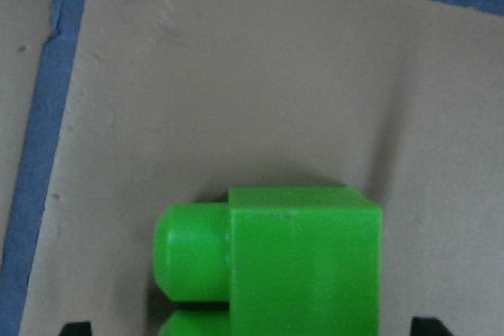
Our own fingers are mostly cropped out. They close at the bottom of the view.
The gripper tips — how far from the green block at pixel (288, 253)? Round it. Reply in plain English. The green block at pixel (288, 253) lies roughly 5 centimeters from the fingertips.
